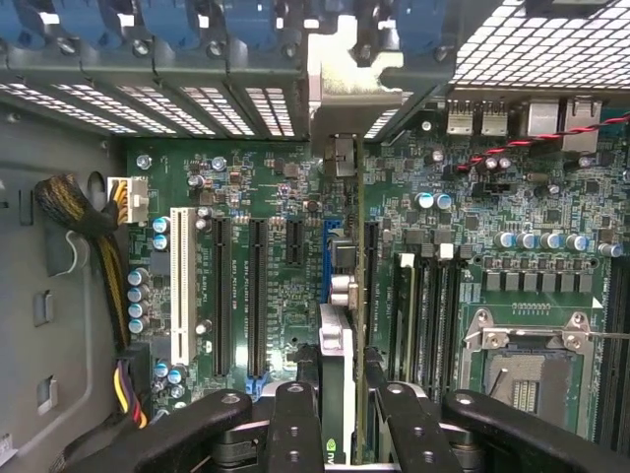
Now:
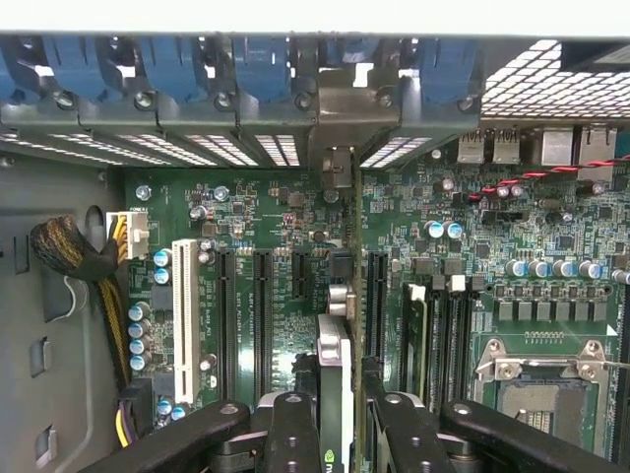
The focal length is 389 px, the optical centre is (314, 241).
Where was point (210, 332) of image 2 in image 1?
[206, 298]
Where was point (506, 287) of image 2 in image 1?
[494, 258]
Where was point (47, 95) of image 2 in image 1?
[52, 41]
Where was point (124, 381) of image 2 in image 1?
[123, 344]
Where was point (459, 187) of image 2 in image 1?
[449, 160]
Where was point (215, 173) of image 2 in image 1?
[213, 144]
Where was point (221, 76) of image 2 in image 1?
[214, 27]
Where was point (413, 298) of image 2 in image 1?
[403, 265]
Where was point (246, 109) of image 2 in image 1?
[236, 57]
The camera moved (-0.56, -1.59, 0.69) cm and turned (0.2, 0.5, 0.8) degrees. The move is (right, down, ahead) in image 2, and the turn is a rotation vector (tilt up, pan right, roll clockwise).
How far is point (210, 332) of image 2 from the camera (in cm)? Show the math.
Same point in image 1: (206, 298)
Lens distortion: small
With the camera's turn undone = (206, 298) rotated by (-0.2, -0.5, -0.8) degrees = (203, 301)
Parallax in y = 301 - 332 = -31 px
Pixels from centre = 301 - 241 = 60 px
Depth = (focal length * move down - pixels from centre * move ahead) / parallax = (389 * (-1.59) - 60 * 0.69) / (-31) = (-618.51 - 41.4) / (-31) = -659.91 / (-31) = 21.3 cm
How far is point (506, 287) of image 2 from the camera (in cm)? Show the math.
Same point in image 1: (494, 258)
Lens distortion: small
With the camera's turn undone = (494, 258) rotated by (-0.2, -0.5, -0.8) degrees = (490, 257)
Parallax in y = 257 - 287 = -30 px
Pixels from centre = 257 - 241 = 16 px
Depth = (focal length * move down - pixels from centre * move ahead) / parallax = (389 * (-1.59) - 16 * 0.69) / (-30) = (-618.51 - 11.04) / (-30) = -629.55 / (-30) = 21.0 cm
